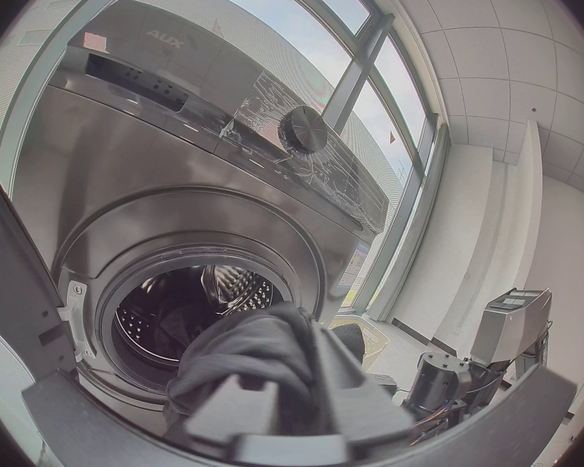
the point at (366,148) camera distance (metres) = 1.258
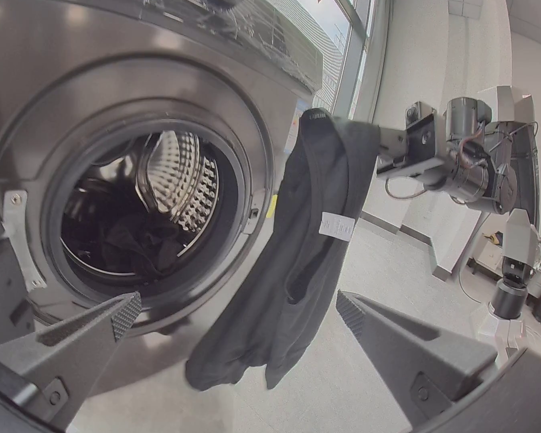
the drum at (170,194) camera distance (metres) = 0.572
